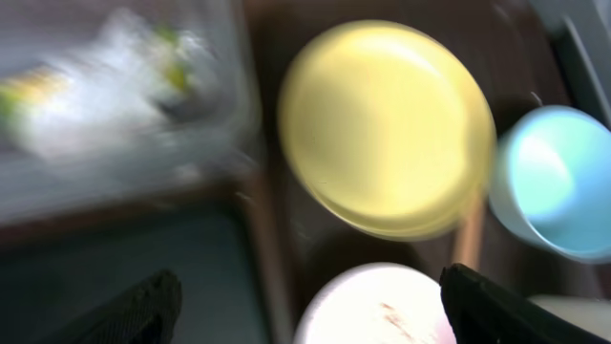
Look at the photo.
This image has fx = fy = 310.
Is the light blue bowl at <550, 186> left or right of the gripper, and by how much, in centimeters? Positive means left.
-23.0

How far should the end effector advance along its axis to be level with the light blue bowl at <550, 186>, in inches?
7.3

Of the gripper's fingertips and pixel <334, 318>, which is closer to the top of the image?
the gripper's fingertips

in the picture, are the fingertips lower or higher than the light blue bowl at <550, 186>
lower

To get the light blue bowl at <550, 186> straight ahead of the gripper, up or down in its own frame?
down

